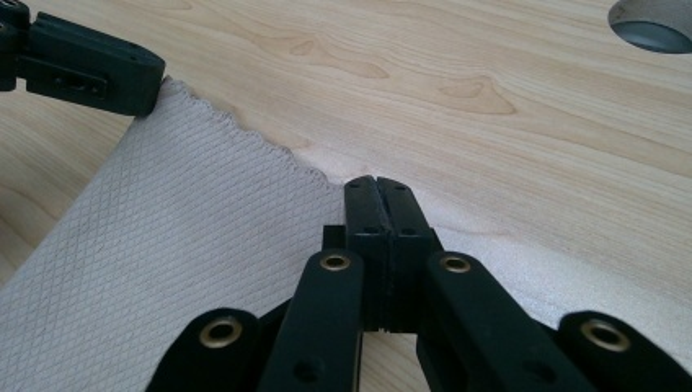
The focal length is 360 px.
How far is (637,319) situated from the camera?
0.390ft

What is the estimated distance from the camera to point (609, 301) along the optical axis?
0.403ft

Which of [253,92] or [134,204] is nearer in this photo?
[134,204]

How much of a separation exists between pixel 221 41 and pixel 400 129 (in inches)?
5.44

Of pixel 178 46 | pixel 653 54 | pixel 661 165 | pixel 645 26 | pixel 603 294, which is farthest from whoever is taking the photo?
pixel 178 46

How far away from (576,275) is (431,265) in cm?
8.9

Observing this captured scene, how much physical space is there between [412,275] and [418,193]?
80mm

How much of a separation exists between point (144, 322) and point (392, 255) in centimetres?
9.6

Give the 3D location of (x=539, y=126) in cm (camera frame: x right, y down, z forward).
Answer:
(8.9, -3.2, 16.2)

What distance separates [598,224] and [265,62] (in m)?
0.19

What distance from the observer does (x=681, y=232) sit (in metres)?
0.13

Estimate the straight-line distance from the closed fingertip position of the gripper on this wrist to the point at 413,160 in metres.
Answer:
0.06

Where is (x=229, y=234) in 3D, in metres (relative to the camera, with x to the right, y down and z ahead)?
(-0.043, 0.014, 0.132)

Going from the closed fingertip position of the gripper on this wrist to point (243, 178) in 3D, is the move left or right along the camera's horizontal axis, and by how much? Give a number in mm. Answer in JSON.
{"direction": "left", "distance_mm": 48}

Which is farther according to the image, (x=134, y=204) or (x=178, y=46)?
(x=178, y=46)

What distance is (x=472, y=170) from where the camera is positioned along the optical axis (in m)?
0.16

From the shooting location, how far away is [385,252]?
7.9 centimetres

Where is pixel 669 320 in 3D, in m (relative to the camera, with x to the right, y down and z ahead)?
(0.108, 0.042, 0.117)

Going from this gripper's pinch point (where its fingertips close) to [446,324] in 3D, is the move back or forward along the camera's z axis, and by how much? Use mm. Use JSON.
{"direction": "back", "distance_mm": 50}

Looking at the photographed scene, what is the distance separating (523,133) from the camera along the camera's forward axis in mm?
162

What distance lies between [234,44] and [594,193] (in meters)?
0.21

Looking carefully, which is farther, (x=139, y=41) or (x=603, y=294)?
(x=139, y=41)

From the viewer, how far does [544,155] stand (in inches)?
6.09

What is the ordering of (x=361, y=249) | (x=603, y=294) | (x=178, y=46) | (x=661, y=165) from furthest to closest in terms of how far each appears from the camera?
1. (x=178, y=46)
2. (x=661, y=165)
3. (x=603, y=294)
4. (x=361, y=249)

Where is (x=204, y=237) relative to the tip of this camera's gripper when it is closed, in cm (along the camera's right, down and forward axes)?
(-6.2, 0.9, 2.0)

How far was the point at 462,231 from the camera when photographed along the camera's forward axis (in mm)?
143

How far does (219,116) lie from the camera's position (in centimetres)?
14.6
